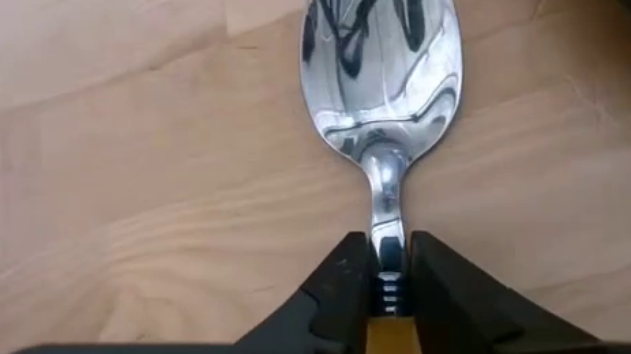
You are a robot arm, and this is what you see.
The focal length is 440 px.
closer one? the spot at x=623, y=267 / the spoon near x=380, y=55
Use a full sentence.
For the spot at x=623, y=267 versus the spoon near x=380, y=55, closer to the camera is the spot at x=623, y=267.
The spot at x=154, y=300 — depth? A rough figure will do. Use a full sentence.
The distance between the lens and the spot at x=154, y=300 is 14 cm.
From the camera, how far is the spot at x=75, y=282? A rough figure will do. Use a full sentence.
The spot at x=75, y=282 is at a depth of 15 cm.
